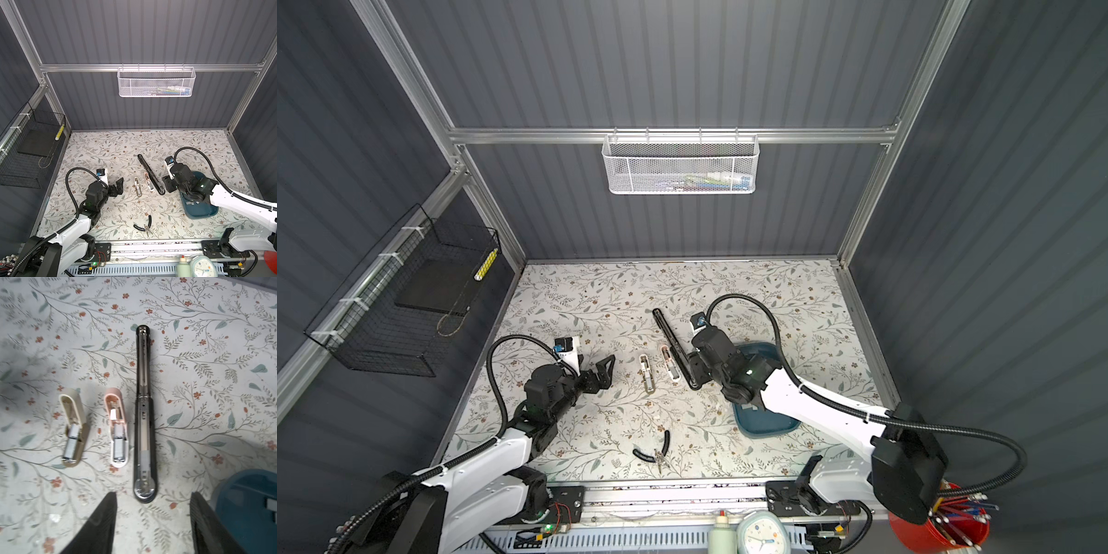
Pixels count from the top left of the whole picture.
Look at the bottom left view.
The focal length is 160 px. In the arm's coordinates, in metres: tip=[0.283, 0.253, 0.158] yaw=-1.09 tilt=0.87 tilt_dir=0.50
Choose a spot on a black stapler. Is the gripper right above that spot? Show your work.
Black stapler: at (144, 420)
Where the gripper would land: (154, 490)
Offset right in the image ≈ -0.015 m
Offset up in the image ≈ 0.090 m
Image right, in the arm's axes = (cos(yaw), sin(yaw)) = (cos(-1.09), sin(-1.09)) = (0.462, -0.887)
Image up, in the arm's axes = (-sin(yaw), cos(yaw)) = (0.887, 0.462)
Move = offset right · image right + offset up · image up = -0.015 · (0.462, -0.887) + 0.090 · (0.887, 0.462) = (0.073, 0.055) m
Goal = tip + move = (0.283, 0.253) + (0.073, 0.055) = (0.356, 0.308) m
Length of the move = √(0.073² + 0.055²) = 0.091 m
Lined up (within 0.02 m)? 0.091 ≥ 0.02, so no
